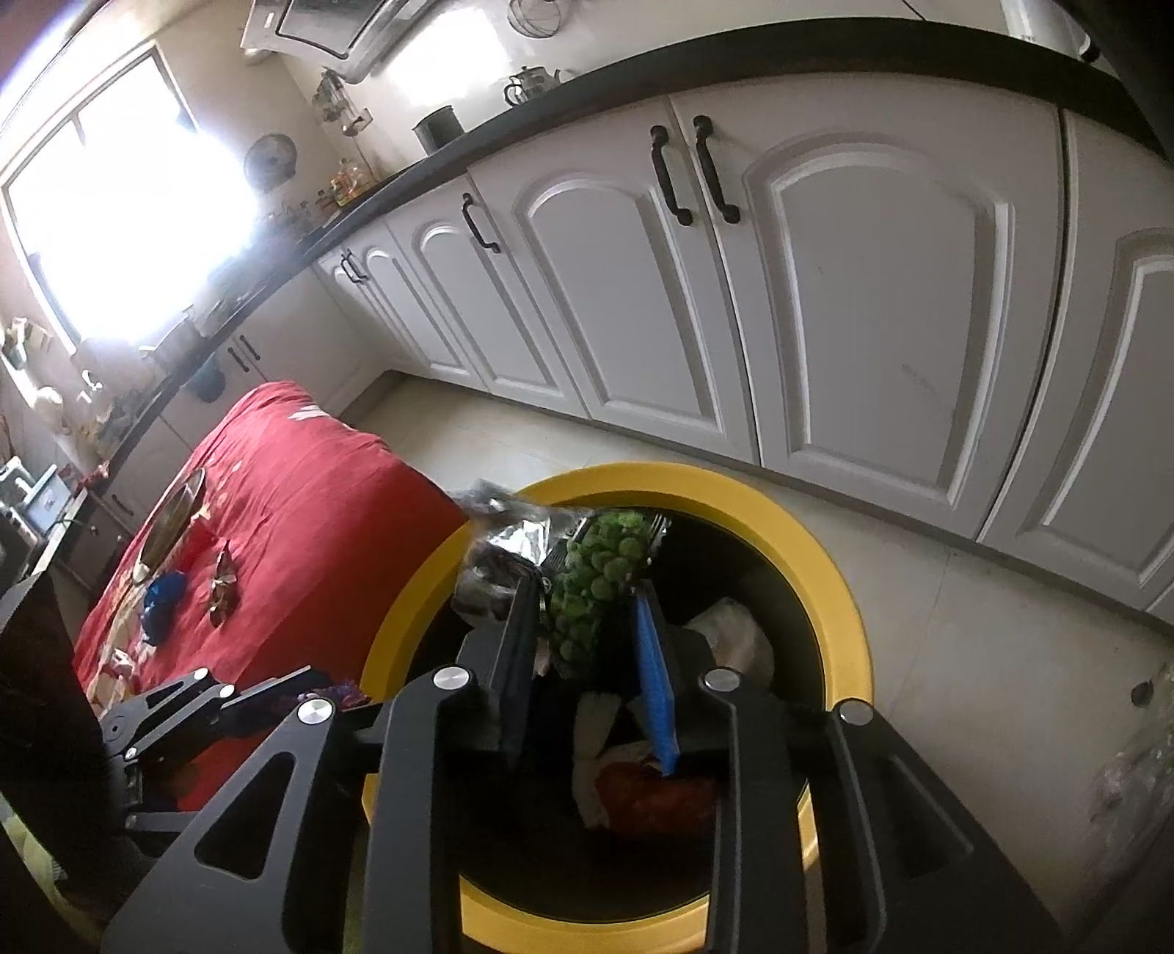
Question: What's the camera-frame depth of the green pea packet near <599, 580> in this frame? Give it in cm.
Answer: About 11.1 centimeters

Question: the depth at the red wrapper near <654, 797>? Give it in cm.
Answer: About 29.6 centimeters

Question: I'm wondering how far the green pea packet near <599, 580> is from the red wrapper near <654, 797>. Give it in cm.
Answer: About 29.9 centimeters

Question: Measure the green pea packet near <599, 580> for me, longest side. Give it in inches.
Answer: About 1.7 inches

